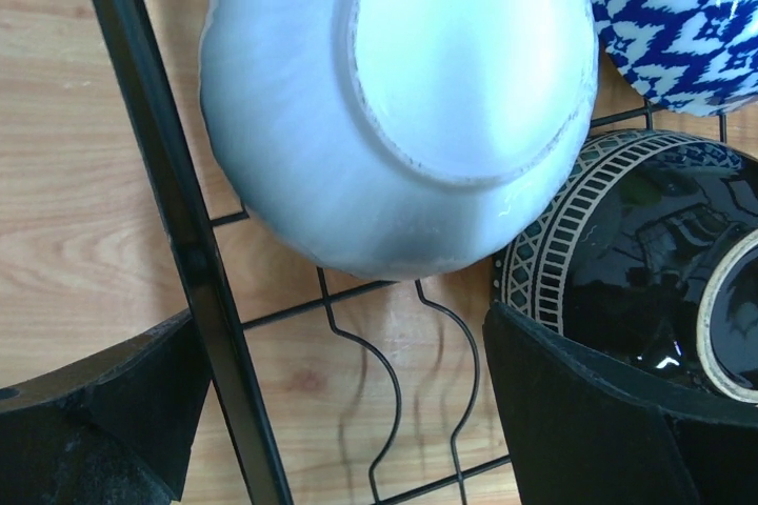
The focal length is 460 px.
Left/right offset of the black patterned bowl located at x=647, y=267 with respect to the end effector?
83 millimeters right
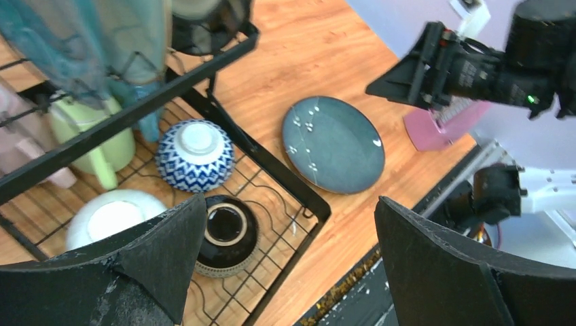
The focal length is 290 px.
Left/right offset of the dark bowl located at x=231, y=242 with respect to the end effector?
73 millimeters left
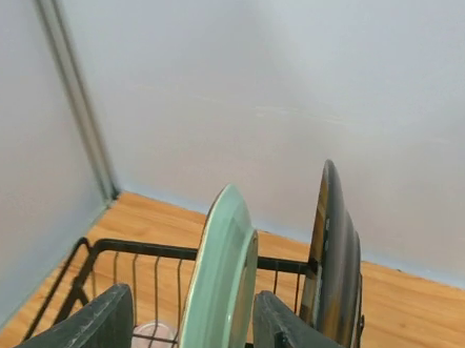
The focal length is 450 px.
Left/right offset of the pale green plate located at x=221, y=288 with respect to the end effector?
13 millimeters right
